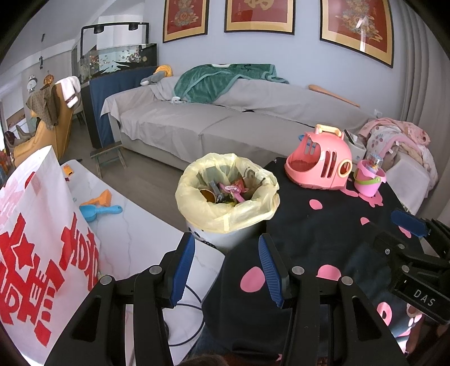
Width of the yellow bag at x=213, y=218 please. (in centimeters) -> 25.7 centimeters
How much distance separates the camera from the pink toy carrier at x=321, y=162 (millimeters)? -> 399 millimeters
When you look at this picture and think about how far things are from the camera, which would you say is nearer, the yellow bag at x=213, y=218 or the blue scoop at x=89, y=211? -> the yellow bag
